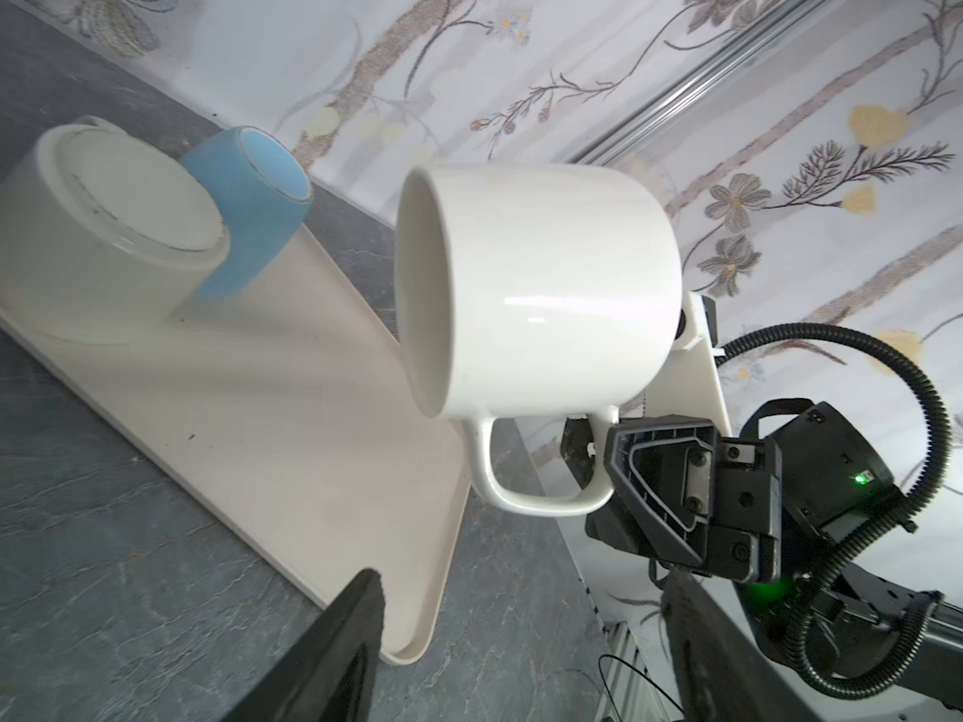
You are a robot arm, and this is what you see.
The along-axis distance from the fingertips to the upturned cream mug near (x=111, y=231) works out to 0.129 m.
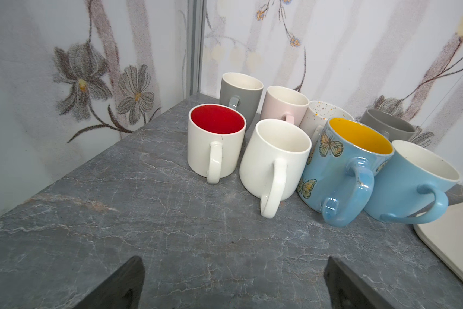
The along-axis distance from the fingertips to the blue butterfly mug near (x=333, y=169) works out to 0.139 m.
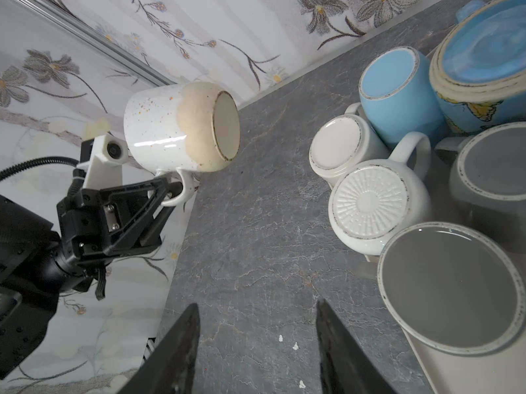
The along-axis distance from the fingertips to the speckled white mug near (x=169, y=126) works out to 0.148 m.
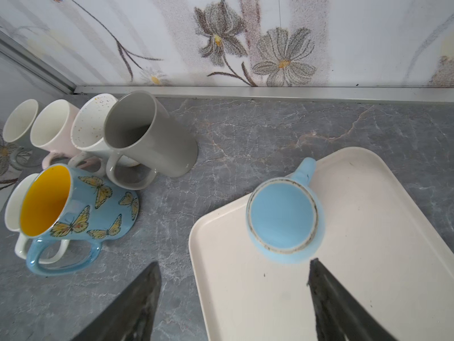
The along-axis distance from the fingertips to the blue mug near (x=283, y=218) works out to 0.061 m.
